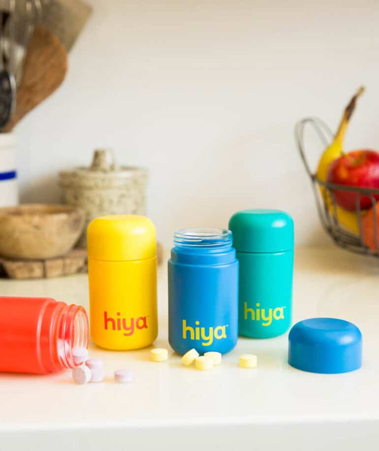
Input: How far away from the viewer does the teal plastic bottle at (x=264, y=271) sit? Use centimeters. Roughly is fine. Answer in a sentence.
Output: The teal plastic bottle at (x=264, y=271) sits 94 centimetres from the camera.
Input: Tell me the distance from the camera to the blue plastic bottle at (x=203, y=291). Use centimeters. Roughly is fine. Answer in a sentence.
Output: The depth of the blue plastic bottle at (x=203, y=291) is 88 centimetres.
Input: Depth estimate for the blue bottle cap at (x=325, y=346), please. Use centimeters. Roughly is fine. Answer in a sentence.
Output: In camera coordinates, the blue bottle cap at (x=325, y=346) has a depth of 86 centimetres.
